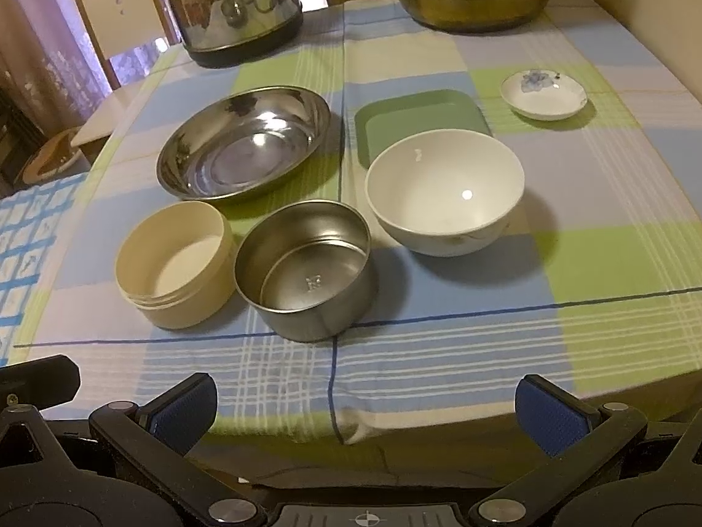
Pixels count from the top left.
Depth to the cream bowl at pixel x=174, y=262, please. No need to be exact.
431 millimetres
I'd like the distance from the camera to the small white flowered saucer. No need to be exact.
472 millimetres
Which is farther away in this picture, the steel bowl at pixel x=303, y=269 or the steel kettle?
the steel kettle
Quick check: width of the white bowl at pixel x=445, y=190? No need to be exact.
120 millimetres
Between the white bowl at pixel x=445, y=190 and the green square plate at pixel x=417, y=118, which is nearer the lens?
the white bowl
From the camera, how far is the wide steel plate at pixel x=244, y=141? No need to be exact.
526 millimetres
